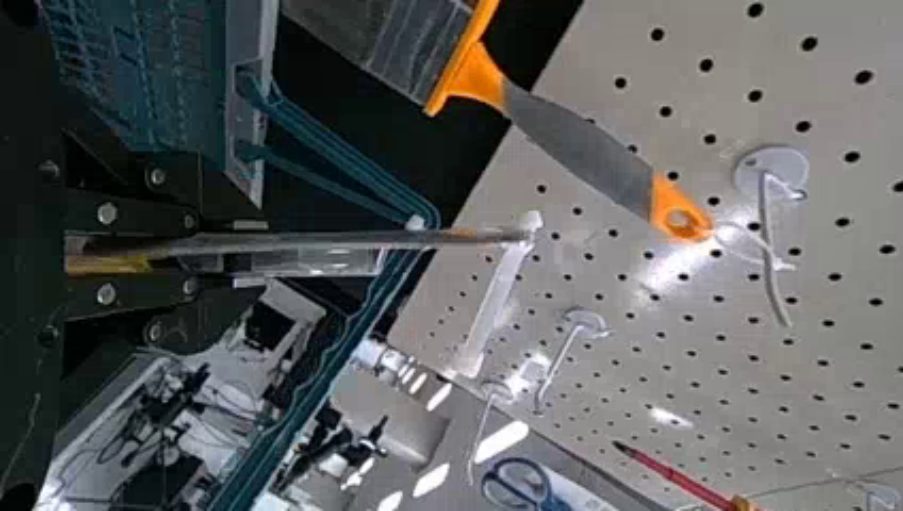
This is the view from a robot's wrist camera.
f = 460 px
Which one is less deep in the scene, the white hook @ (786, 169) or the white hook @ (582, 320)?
white hook @ (786, 169)
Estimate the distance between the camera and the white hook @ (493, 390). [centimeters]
50.3
